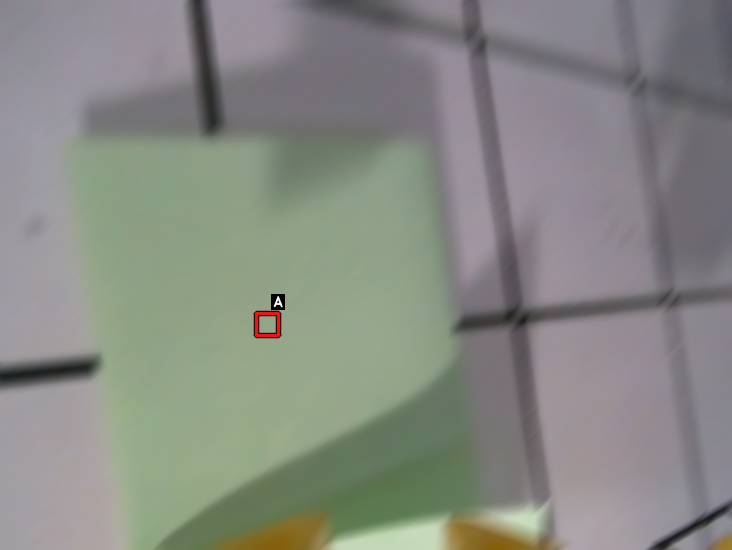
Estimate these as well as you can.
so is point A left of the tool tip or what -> yes
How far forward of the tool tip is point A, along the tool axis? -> 6.2 centimeters
